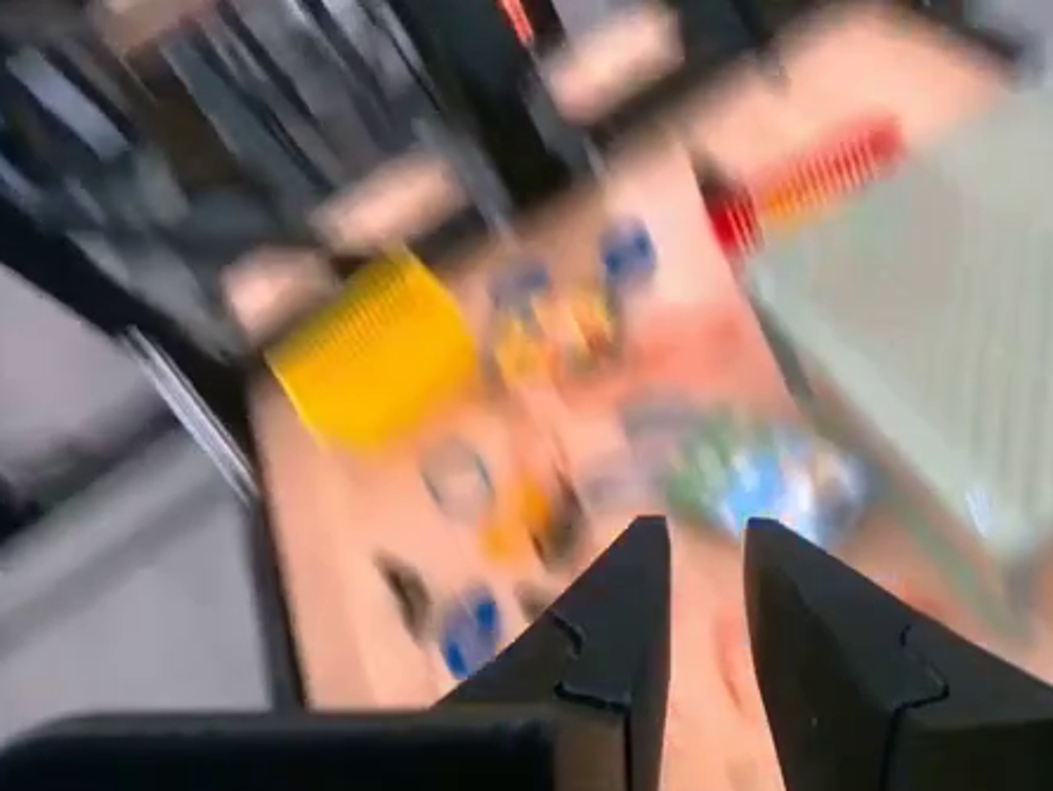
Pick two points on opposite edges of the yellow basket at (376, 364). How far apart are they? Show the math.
Actual span ≈ 15.7 cm
Opposite edges: (298, 410), (455, 300)
Span in the image = √((455 - 298)² + (410 - 300)²) = 192 px
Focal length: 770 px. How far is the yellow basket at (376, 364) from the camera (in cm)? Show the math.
Depth = focal length · actual span / span in the image = 770 · 15.7 / 192 = 63.0 cm
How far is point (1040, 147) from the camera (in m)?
0.40
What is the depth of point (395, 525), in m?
0.60
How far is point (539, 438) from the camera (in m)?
0.59
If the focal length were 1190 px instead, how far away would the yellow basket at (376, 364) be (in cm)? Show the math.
Depth = focal length · actual span / span in the image = 1190 · 15.7 / 192 = 97.3 cm
